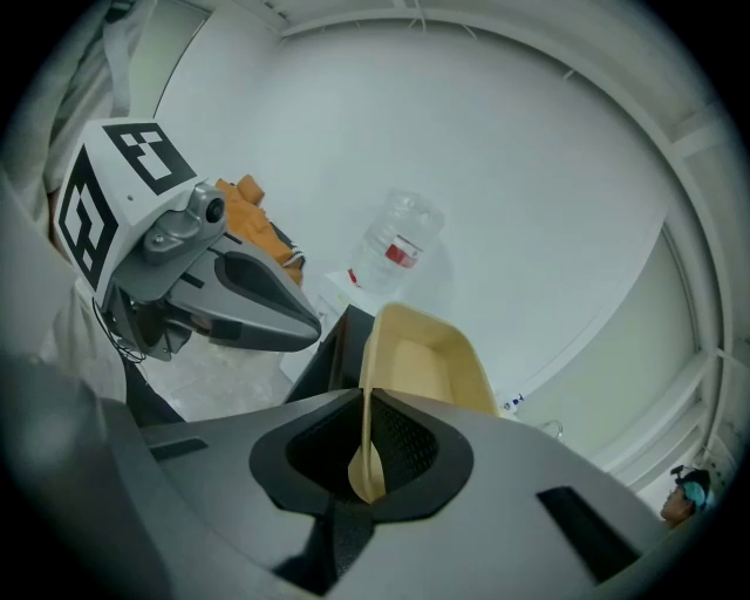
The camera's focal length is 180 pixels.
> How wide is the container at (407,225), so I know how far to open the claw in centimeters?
24.7 cm
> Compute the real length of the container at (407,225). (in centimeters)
45.1 cm
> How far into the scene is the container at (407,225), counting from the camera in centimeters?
63.2 cm
